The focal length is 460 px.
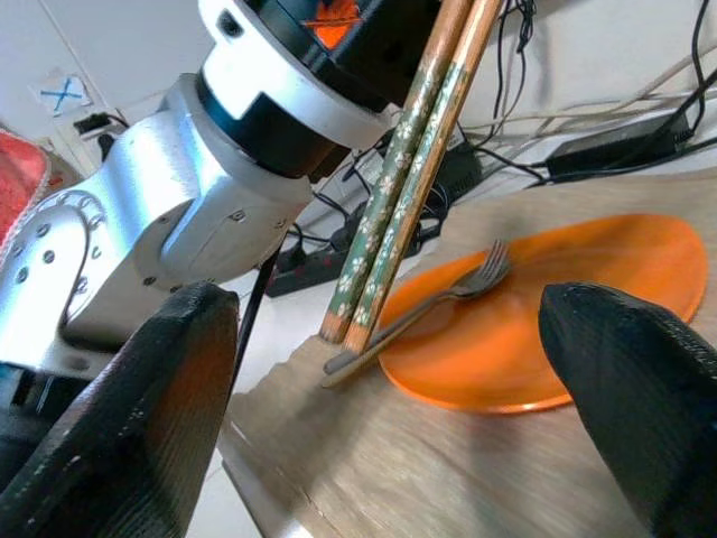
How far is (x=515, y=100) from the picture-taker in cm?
62.7

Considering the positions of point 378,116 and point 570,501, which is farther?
point 570,501

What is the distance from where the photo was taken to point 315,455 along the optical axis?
291 mm

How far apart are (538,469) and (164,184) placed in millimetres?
197

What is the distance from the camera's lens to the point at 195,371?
74 mm

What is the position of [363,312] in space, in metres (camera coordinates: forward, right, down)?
(0.108, 0.001, 0.012)

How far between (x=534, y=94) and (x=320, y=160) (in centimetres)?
54.3

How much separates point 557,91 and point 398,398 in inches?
18.49

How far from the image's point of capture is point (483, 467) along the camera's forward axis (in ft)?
0.719

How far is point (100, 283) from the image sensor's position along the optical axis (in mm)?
153

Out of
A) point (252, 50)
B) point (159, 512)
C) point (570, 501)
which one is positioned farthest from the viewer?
point (570, 501)

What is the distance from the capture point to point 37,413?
166 millimetres

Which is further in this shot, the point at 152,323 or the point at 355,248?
the point at 355,248

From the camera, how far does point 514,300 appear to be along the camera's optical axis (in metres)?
0.338

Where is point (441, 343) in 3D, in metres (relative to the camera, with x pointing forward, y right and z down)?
(0.333, 0.062, 0.060)

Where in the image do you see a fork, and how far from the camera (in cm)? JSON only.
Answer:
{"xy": [447, 294], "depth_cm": 39.0}

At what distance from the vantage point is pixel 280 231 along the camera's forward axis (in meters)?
0.167

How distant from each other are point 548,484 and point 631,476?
0.464ft
